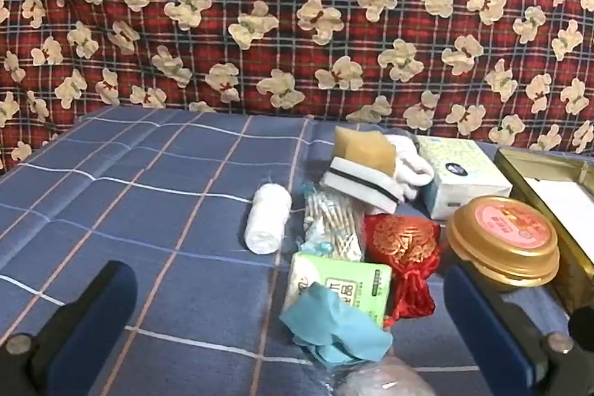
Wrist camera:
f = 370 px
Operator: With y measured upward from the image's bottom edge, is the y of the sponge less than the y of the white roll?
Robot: No.
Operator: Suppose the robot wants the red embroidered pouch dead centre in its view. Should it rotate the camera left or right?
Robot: Right.
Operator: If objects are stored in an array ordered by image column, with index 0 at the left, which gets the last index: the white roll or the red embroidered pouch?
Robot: The red embroidered pouch.
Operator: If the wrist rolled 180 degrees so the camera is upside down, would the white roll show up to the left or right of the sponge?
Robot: Right.
